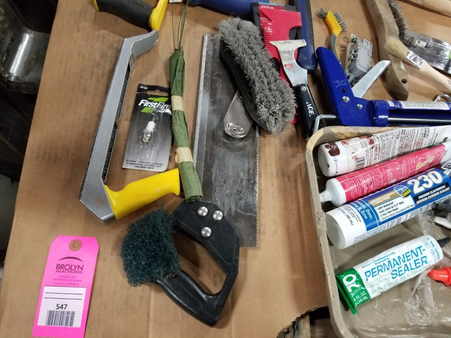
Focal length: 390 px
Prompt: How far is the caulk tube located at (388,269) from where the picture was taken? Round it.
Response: 0.54 meters

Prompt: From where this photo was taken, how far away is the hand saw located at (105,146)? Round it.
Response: 0.57 meters

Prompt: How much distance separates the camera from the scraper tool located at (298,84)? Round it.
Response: 0.68 meters

